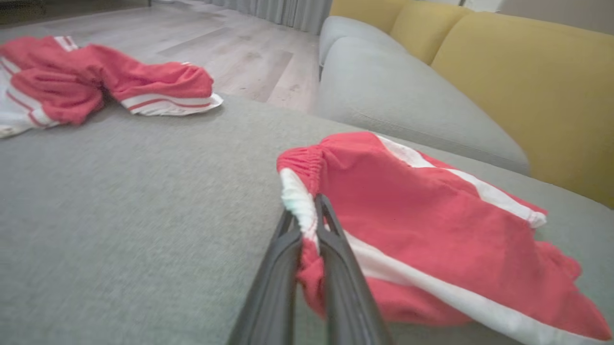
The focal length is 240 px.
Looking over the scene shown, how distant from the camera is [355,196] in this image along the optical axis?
0.616 ft

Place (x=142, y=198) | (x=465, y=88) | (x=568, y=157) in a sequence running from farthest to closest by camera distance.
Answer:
(x=465, y=88), (x=568, y=157), (x=142, y=198)

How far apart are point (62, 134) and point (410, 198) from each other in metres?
0.322

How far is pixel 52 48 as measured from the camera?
9.35 inches

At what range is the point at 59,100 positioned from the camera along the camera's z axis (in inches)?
8.44

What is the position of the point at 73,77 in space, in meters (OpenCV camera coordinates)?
(-0.228, -0.103, 0.216)

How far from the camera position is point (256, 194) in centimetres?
20.4

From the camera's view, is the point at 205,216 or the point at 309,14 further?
the point at 309,14

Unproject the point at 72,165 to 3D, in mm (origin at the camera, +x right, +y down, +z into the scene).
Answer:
(-193, -14, 185)

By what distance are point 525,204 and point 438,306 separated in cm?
21.0

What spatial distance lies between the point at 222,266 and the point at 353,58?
36.64 inches

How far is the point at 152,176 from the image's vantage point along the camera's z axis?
0.633 ft

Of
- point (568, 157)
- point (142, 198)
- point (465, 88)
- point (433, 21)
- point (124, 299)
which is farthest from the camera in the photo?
point (433, 21)

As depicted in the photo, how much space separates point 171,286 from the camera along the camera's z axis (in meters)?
0.138

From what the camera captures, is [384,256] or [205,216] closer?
[384,256]

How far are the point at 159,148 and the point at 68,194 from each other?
77 mm

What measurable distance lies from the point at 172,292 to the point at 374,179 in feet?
0.514

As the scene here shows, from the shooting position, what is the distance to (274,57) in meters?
1.869

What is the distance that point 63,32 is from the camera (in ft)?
4.152

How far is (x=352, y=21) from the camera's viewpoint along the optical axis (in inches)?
79.47

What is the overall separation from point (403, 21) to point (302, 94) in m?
1.380

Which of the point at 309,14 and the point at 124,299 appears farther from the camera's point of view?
the point at 309,14

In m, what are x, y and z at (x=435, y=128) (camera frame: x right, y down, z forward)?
(0.308, -0.131, 0.560)
